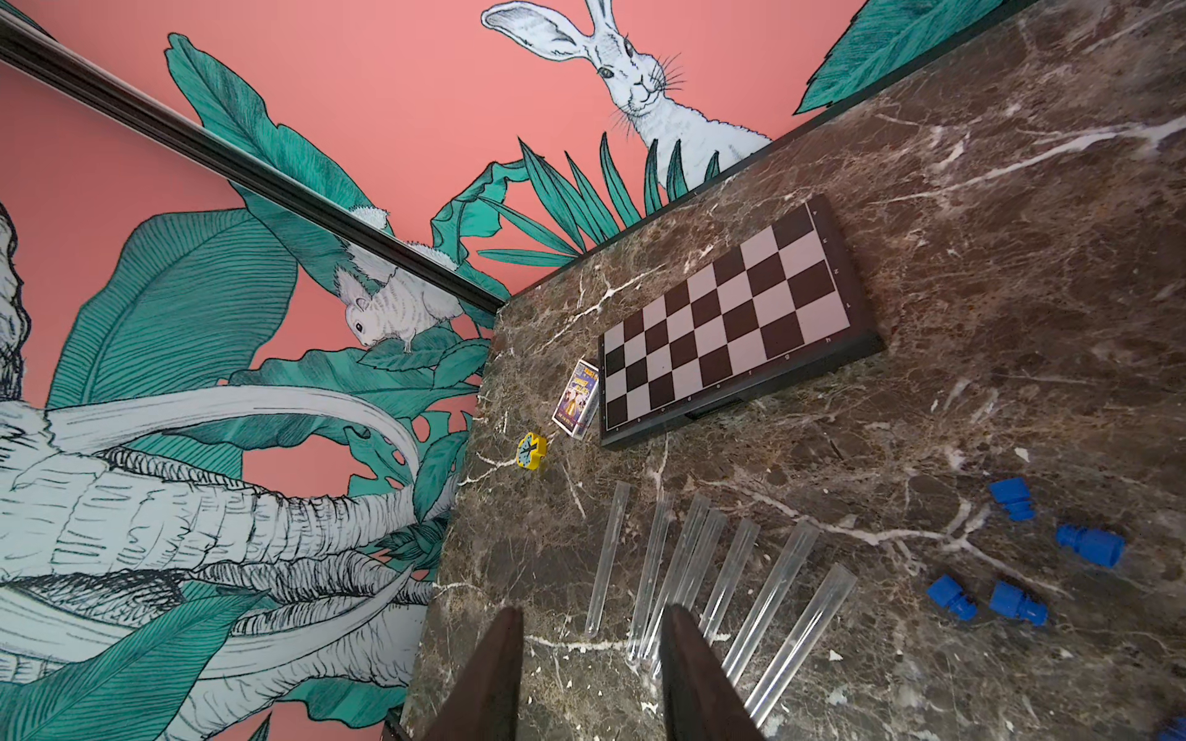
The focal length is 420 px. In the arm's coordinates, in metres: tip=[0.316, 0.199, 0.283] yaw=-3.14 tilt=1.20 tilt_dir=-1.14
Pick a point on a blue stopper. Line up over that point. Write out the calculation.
Blue stopper: pixel (945, 590)
Going straight down, the gripper lands at: (918, 644)
Error right in the picture: about 0.025 m
Error up in the picture: about 0.025 m
Picture right, in the arm's axes = (cos(yaw), sin(yaw)) = (cos(-3.14), sin(-3.14)) = (-1.000, -0.002)
Picture up, in the arm's axes = (-sin(yaw), cos(yaw)) = (0.002, -1.000)
Move = error right * picture right + error up * picture up = 0.025 * (-1.000, -0.002) + 0.025 * (0.002, -1.000) = (-0.025, -0.025) m
New position = tip + move = (0.316, 0.199) + (-0.025, -0.025) = (0.291, 0.174) m
Length of the move = sqrt((-0.025)^2 + (-0.025)^2) = 0.035 m
Lined up to begin with (within 0.02 m)? 0.035 >= 0.02, so no
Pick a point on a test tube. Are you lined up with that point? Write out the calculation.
Test tube: pixel (623, 487)
Going straight down, the gripper lands at: (918, 644)
Error right in the picture: about -0.227 m
Error up in the picture: about 0.142 m
Picture right, in the arm's axes = (cos(yaw), sin(yaw)) = (cos(-3.14), sin(-3.14)) = (-1.000, -0.002)
Picture up, in the arm's axes = (-sin(yaw), cos(yaw)) = (0.002, -1.000)
Move = error right * picture right + error up * picture up = -0.227 * (-1.000, -0.002) + 0.142 * (0.002, -1.000) = (0.227, -0.142) m
New position = tip + move = (0.316, 0.199) + (0.227, -0.142) = (0.543, 0.057) m
Length of the move = sqrt(0.227^2 + (-0.142)^2) = 0.268 m
Lined up (within 0.02 m)? 0.268 >= 0.02, so no
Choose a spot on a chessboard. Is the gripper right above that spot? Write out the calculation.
Chessboard: pixel (768, 317)
Going straight down, the gripper lands at: (918, 644)
Error right in the picture: about -0.024 m
Error up in the picture: about 0.231 m
Picture right, in the arm's axes = (cos(yaw), sin(yaw)) = (cos(-3.14), sin(-3.14)) = (-1.000, -0.002)
Picture up, in the arm's axes = (-sin(yaw), cos(yaw)) = (0.002, -1.000)
Move = error right * picture right + error up * picture up = -0.024 * (-1.000, -0.002) + 0.231 * (0.002, -1.000) = (0.024, -0.231) m
New position = tip + move = (0.316, 0.199) + (0.024, -0.231) = (0.340, -0.032) m
Length of the move = sqrt(0.024^2 + (-0.231)^2) = 0.232 m
Lined up (within 0.02 m)? 0.232 >= 0.02, so no
